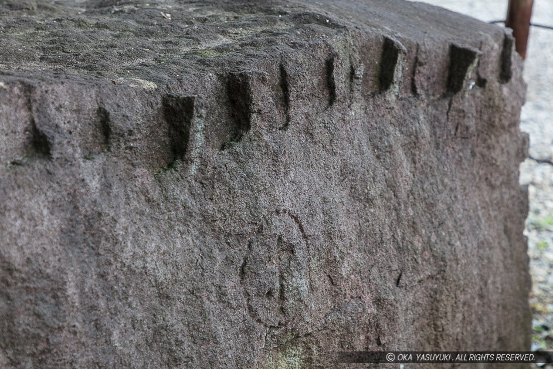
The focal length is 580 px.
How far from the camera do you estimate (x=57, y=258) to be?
2.81 feet

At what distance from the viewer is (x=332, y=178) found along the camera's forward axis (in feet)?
4.13

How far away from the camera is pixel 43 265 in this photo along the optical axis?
2.77 feet

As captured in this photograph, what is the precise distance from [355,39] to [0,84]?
771 mm

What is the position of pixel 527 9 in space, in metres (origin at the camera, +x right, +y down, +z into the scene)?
(1.12, -0.78, 2.59)

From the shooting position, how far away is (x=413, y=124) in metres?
1.47

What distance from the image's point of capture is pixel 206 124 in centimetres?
104

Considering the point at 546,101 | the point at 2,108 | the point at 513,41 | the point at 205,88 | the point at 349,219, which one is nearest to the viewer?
the point at 2,108

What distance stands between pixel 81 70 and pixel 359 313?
30.5 inches

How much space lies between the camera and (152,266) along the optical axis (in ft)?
3.15

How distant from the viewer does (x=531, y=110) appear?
4812 millimetres

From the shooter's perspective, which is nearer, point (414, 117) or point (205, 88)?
point (205, 88)

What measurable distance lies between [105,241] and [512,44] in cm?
143

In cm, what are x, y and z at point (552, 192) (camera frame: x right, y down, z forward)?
(178, 5, 374)

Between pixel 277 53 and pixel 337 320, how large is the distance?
577mm

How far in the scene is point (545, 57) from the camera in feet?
19.6

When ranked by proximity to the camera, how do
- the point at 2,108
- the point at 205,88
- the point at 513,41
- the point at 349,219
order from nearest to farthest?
the point at 2,108 → the point at 205,88 → the point at 349,219 → the point at 513,41

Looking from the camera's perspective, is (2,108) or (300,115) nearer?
(2,108)

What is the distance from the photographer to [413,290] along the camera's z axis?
143 centimetres

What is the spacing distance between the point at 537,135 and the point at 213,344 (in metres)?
3.96

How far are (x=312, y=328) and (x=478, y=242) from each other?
68 centimetres

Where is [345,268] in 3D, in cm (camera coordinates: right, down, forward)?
(15, 18, 126)

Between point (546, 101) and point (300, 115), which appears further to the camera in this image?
point (546, 101)
